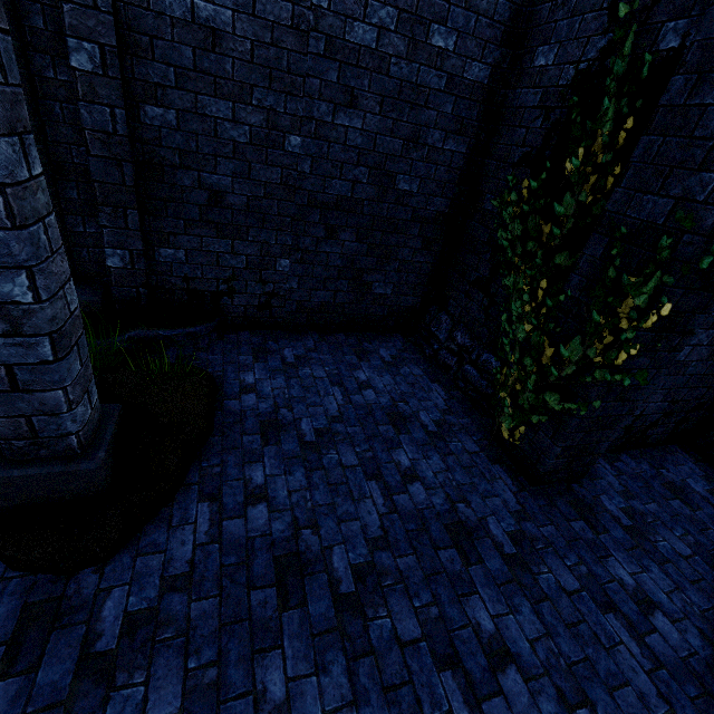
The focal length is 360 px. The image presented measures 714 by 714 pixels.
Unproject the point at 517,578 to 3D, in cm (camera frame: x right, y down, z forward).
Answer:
(131, 181, 292)

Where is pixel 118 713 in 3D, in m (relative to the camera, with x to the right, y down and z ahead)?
(-1.26, 1.88, 1.89)

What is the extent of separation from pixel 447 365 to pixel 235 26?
4686 millimetres

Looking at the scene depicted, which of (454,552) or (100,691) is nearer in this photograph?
(100,691)

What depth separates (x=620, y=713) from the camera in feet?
7.52

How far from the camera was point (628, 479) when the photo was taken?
4203mm

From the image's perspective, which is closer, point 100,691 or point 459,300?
point 100,691

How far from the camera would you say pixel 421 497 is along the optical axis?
3.43 meters

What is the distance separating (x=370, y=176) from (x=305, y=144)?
3.06ft

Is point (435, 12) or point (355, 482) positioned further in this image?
point (435, 12)

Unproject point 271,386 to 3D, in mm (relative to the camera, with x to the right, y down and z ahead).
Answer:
(-1055, 366, 4414)

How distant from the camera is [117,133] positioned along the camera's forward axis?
12.2ft

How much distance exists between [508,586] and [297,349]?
3.72 meters

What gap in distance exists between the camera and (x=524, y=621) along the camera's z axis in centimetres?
265

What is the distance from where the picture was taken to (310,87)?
4035 mm

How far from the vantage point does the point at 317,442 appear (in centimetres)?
378

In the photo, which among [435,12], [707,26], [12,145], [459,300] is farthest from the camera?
[459,300]

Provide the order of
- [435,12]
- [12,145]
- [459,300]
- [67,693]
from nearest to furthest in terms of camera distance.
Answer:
[12,145] → [67,693] → [435,12] → [459,300]

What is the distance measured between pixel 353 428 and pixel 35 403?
8.95 ft

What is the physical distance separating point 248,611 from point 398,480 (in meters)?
1.70

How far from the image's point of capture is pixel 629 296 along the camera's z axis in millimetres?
2838

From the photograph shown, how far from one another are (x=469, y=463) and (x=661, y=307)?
225cm

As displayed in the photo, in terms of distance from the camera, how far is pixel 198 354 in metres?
4.70
